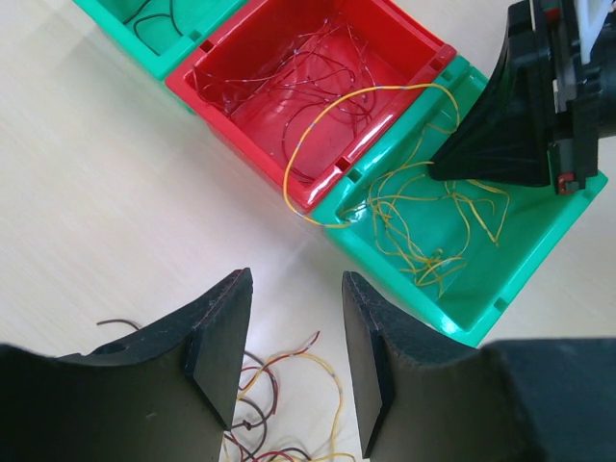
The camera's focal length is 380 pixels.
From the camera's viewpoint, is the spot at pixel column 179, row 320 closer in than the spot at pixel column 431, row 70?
Yes.

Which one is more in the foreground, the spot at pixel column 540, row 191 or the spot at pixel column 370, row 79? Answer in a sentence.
The spot at pixel column 540, row 191 is closer to the camera.

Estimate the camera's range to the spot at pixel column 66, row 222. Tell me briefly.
28.5 centimetres.

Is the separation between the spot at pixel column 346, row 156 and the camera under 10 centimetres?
No.

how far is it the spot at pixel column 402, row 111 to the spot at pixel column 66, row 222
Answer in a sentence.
I'd say 25.7 centimetres.

